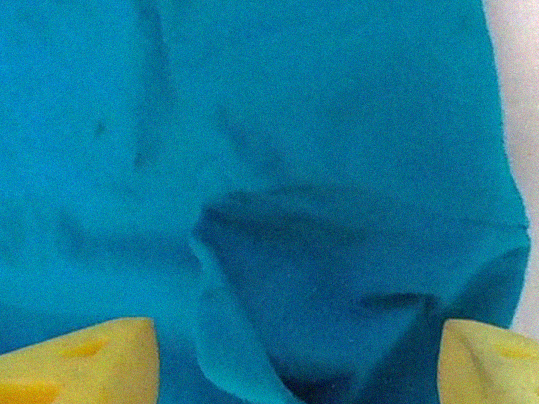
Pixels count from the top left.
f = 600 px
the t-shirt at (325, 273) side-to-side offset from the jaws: Right: 0.007 m.
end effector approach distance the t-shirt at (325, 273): 0.047 m.
